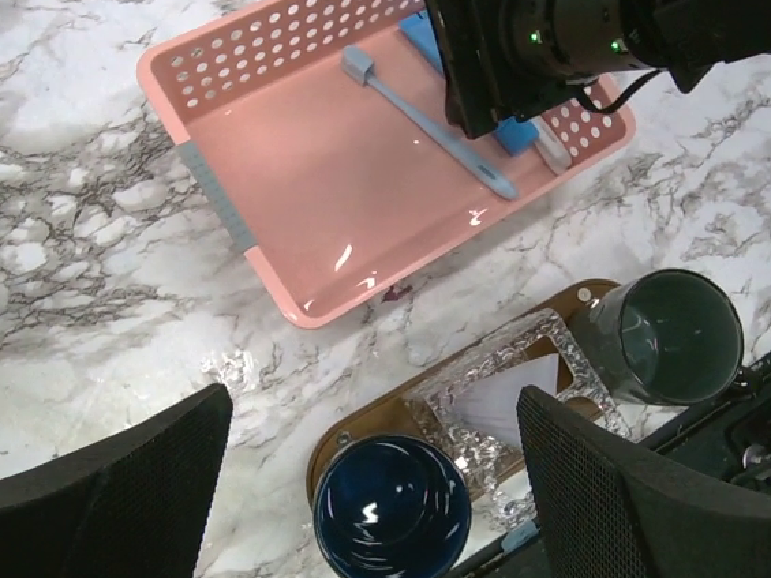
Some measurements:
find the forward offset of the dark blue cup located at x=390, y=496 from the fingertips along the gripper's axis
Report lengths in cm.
about 7.1 centimeters
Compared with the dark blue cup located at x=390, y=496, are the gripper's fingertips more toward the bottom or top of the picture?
top
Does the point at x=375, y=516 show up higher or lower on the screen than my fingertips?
lower
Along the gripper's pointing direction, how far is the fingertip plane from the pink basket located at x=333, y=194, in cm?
about 27.9 centimeters
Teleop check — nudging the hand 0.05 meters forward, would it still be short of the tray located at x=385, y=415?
yes
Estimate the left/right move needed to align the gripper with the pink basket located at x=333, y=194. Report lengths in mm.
left 44 millimeters
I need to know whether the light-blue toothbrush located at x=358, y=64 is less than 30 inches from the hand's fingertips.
yes
